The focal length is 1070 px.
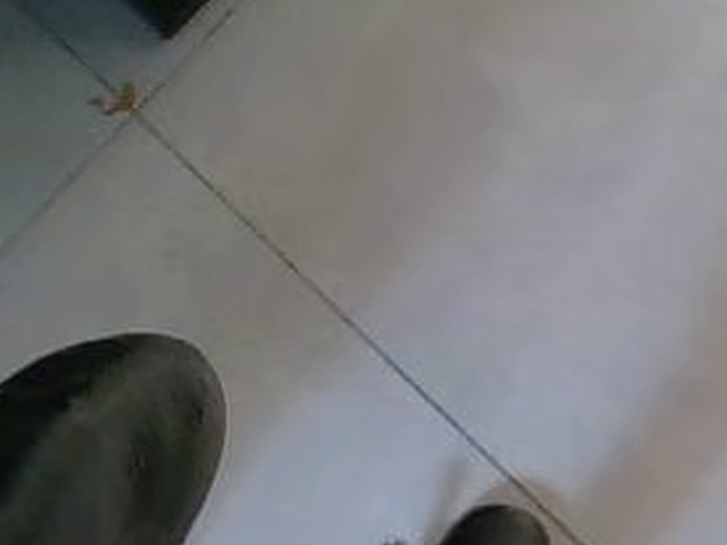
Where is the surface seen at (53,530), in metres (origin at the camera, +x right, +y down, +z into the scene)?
(-0.020, 0.017, 0.072)

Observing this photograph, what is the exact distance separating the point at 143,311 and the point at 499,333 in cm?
21.7

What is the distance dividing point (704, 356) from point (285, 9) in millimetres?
332

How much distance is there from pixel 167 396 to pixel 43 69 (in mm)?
650

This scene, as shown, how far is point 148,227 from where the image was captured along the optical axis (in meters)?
0.676

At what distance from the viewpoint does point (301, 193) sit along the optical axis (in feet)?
2.173

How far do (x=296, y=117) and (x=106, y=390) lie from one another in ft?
1.944

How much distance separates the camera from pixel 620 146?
24.68 inches

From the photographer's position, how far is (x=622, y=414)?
24.13 inches

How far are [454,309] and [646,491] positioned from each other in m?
0.156

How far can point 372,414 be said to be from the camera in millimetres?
642

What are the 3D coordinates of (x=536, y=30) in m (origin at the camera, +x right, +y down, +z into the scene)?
(0.105, -0.146, 0.642)

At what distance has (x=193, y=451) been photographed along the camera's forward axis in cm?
9.9

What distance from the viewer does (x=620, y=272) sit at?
620mm

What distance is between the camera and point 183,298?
2.178ft

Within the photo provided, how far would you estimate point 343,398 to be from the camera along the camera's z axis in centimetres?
64.6

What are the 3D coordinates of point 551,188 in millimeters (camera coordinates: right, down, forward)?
(113, -50, 633)

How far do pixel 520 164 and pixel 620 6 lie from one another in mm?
112
